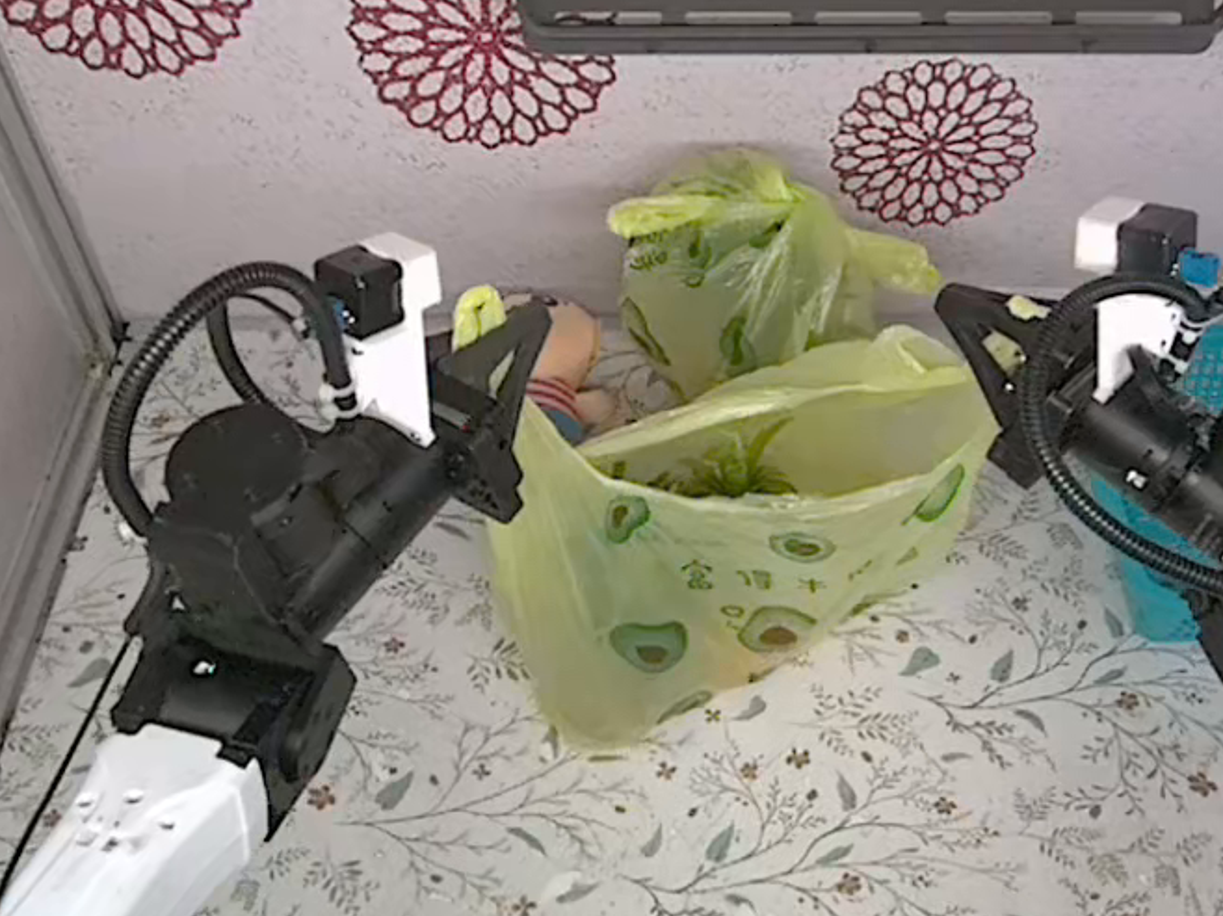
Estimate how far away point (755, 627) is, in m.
0.93
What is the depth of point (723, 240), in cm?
99.6
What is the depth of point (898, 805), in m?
0.95
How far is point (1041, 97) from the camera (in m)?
1.11
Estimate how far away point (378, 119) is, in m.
1.12
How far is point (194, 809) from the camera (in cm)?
52.9
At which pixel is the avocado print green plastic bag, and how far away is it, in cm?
(736, 266), 96.8 cm
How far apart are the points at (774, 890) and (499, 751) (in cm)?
21.7
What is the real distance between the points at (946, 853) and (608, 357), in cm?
51.7
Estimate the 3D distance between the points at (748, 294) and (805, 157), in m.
0.24
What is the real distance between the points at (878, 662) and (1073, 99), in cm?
48.0
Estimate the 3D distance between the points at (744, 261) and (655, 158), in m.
0.22
